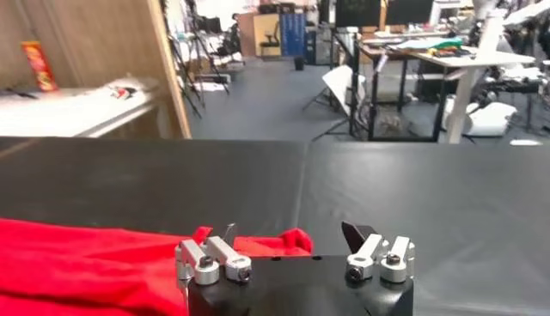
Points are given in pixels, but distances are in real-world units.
Query: If I drew a straight line from the spot at pixel (23, 218) to the spot at pixel (115, 115), how long would it be?
Result: 594 mm
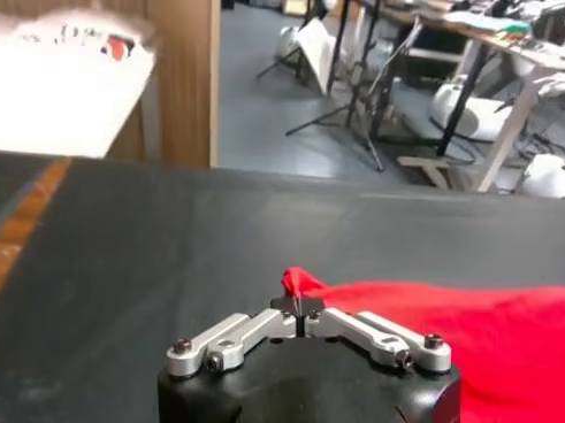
Query: If I drew a straight line from the spot at pixel (319, 222) to the spot at pixel (307, 120), how long would it be?
Result: 2251 mm
